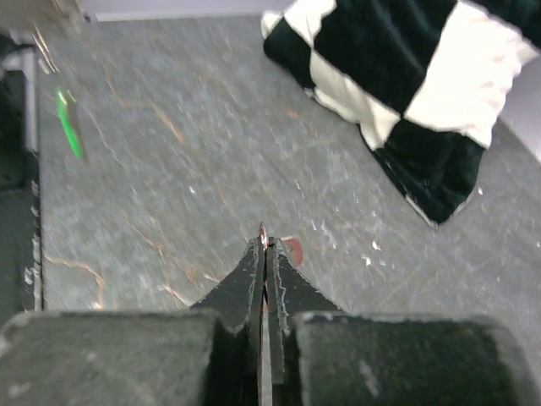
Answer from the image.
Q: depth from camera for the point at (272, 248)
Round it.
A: 5 inches
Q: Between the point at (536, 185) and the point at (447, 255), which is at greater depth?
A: the point at (536, 185)
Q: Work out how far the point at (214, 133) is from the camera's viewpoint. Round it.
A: 19 inches
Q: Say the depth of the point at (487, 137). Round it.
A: 19 inches
